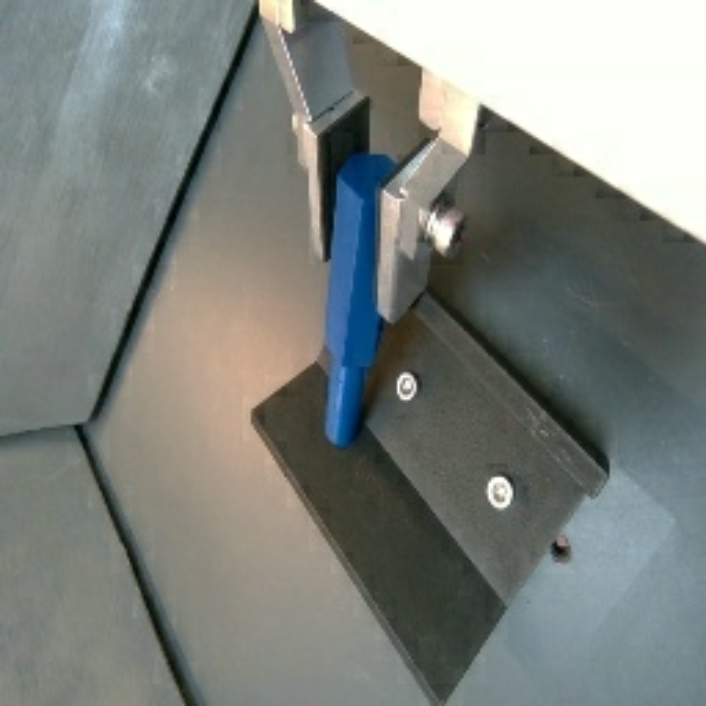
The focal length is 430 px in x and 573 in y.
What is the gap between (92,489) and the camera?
0.319m

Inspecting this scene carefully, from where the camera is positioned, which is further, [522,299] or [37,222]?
[37,222]

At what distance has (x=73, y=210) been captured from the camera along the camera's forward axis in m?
0.288

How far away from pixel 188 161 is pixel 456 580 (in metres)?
0.249

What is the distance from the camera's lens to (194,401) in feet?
0.918

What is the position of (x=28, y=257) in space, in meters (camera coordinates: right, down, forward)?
(-0.218, -0.049, 0.294)

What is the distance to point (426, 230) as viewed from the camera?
0.354ft

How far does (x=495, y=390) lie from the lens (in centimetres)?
13.6

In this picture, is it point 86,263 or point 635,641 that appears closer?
point 635,641

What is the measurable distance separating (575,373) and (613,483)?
0.109ft

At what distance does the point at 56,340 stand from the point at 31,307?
2.3cm

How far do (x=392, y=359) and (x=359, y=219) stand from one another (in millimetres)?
78

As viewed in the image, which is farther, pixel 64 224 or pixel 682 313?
pixel 64 224

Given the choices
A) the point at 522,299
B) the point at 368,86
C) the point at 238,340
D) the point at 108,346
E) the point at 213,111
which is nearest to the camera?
the point at 522,299

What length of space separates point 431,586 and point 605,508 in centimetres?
6.9

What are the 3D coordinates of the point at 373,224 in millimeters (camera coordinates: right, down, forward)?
(9, -30, 135)

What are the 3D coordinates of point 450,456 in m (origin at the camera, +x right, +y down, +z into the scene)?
(0.045, 0.033, 0.183)

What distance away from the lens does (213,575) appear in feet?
0.854

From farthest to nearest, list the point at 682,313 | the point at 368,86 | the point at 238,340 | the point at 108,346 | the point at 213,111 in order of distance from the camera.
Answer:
the point at 108,346 → the point at 213,111 → the point at 238,340 → the point at 368,86 → the point at 682,313

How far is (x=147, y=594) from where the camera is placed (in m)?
0.292

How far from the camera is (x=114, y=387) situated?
1.077ft

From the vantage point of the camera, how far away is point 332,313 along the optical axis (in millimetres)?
164

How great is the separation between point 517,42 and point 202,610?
277 mm
